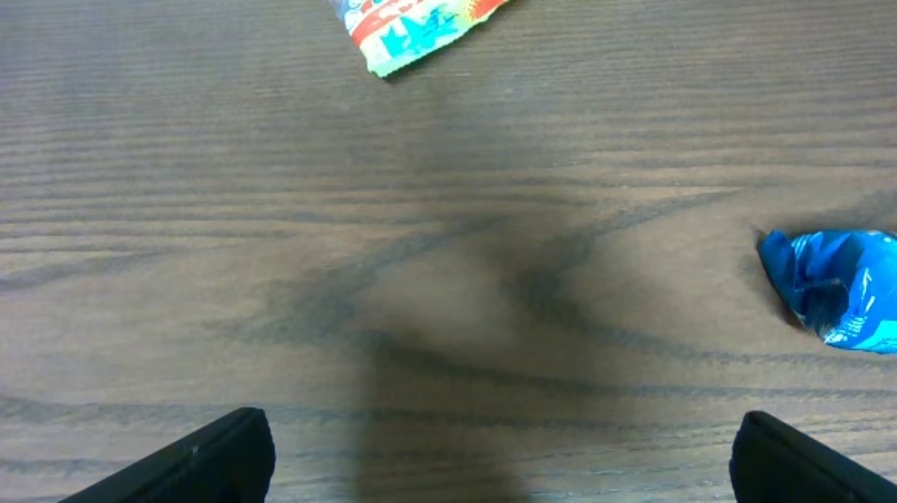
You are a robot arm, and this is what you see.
Relative to where the hand is now, is the blue Oreo pack at (x=883, y=289) left or right? Confirmed: right.
how far ahead along the gripper direction is the blue Oreo pack at (x=883, y=289)
(Unit: m) Around 0.072 m forward.
